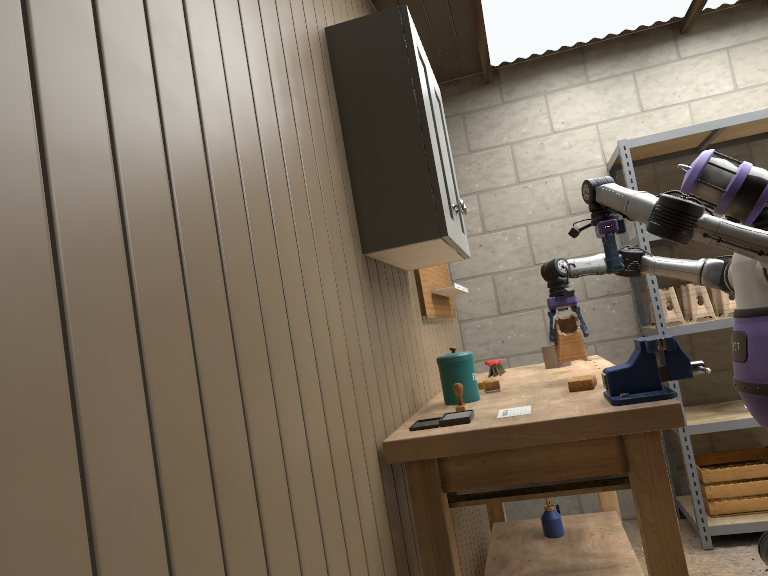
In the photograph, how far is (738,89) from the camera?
3041mm

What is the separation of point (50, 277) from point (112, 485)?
0.186m

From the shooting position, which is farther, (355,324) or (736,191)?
(736,191)

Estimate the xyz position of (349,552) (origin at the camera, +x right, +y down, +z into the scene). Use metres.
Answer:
(-0.060, 0.460, 1.059)

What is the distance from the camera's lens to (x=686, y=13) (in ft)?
9.725

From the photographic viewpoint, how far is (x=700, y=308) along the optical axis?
268.9 cm

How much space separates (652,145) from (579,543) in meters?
1.812

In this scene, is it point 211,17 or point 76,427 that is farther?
point 211,17

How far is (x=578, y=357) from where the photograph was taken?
6.200 feet

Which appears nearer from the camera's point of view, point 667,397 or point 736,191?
point 667,397

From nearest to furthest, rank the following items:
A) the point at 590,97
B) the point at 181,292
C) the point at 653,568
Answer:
the point at 181,292, the point at 653,568, the point at 590,97

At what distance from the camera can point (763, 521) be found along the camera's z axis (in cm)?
252.4

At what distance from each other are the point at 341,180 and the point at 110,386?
99.8 centimetres

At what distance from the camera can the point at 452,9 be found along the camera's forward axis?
2628mm

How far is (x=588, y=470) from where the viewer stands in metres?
1.295

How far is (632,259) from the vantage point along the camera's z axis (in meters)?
2.006

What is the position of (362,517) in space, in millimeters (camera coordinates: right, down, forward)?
(-41, 437, 1161)

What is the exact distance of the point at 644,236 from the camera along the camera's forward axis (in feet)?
8.783

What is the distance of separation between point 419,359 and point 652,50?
2.233 metres

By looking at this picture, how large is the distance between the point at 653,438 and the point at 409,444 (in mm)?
503

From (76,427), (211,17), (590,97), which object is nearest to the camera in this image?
(76,427)

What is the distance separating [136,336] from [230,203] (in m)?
0.308

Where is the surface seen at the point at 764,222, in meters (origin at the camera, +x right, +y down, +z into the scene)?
(0.978, -0.168, 1.567)
